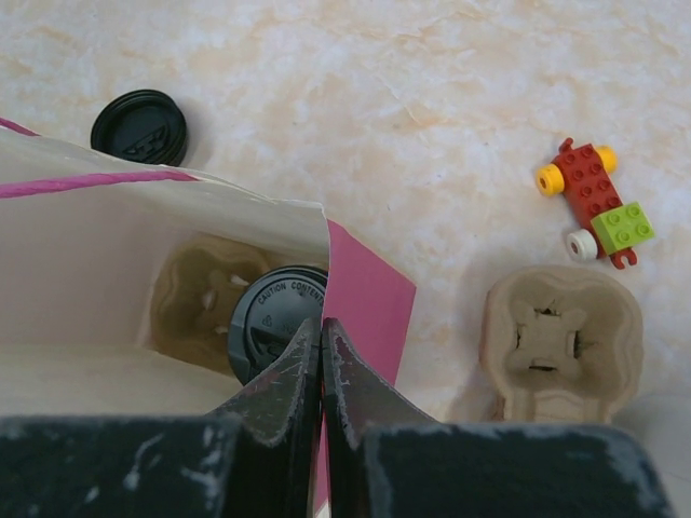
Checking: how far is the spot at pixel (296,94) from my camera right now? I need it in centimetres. 47.7 centimetres, roughly.
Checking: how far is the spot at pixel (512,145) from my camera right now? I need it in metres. 0.445 metres or so.
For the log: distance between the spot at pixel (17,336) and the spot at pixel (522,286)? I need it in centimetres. It's about 34.8 centimetres.
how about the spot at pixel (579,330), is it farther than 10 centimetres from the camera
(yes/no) Yes
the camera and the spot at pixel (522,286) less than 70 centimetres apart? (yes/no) Yes
